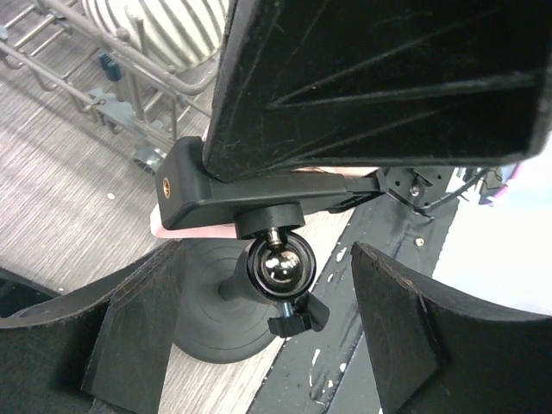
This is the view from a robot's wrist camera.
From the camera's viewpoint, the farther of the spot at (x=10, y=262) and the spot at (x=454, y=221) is the spot at (x=454, y=221).
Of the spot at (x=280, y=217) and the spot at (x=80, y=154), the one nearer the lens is the spot at (x=280, y=217).
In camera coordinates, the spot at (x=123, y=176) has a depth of 28.5 cm.
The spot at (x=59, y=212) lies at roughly 26.5 cm from the camera.
